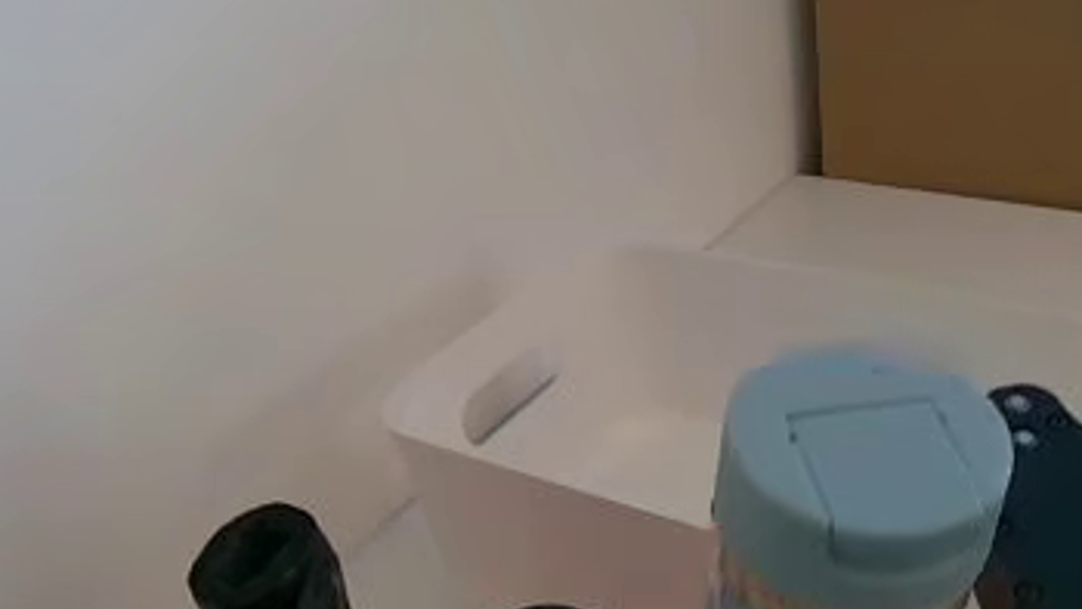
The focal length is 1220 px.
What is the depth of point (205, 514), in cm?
55.5
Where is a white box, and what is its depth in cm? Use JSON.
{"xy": [561, 434], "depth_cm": 65.2}
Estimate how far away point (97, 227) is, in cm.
48.3
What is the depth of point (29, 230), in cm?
46.0
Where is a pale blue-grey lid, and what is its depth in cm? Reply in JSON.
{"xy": [864, 477], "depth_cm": 19.5}
